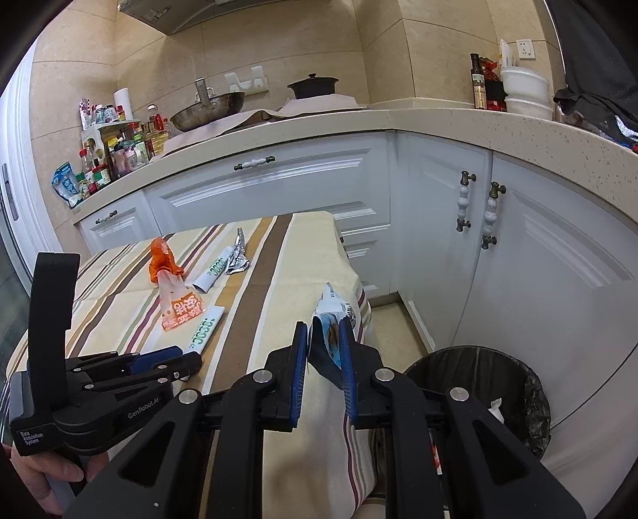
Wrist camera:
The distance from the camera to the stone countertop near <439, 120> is 36.7cm.
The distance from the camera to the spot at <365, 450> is 22.4cm.
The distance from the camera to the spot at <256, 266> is 31.0cm.
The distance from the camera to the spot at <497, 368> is 30.8cm.
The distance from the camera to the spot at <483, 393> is 31.4cm.
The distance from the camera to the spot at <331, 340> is 12.1cm.
